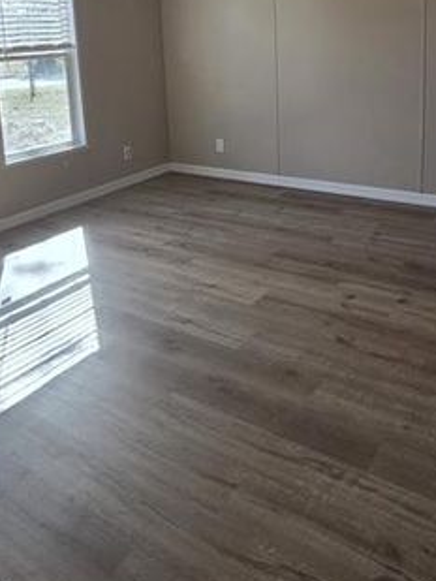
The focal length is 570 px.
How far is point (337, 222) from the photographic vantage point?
421 centimetres

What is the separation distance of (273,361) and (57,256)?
1.87 m

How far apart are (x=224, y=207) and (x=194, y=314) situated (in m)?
1.81

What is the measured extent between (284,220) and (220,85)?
1677 millimetres

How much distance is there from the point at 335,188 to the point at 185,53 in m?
2.00

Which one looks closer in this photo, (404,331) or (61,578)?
(61,578)

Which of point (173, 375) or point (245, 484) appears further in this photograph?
point (173, 375)

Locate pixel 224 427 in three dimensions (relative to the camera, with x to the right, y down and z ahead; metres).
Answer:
(0.03, 0.46, 2.31)

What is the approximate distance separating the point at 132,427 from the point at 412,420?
3.42ft

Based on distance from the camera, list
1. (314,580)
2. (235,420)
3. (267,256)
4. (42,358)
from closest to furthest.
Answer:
(314,580), (235,420), (42,358), (267,256)

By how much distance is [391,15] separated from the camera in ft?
12.9

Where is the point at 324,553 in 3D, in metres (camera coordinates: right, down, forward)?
(0.30, 0.69, 1.84)

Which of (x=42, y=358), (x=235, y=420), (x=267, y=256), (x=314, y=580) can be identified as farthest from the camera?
(x=267, y=256)

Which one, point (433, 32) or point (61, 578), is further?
point (433, 32)

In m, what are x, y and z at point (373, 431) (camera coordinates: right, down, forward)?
(0.56, 0.46, 2.25)

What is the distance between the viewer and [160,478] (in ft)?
6.91

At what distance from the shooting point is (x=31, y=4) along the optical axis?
406cm

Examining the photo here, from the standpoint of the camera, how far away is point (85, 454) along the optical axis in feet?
7.32

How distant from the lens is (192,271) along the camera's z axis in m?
3.56

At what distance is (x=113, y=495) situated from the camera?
2.06 meters

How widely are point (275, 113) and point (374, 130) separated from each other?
0.94 metres

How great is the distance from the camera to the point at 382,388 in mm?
2471

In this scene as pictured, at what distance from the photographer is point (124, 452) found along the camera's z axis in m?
2.22
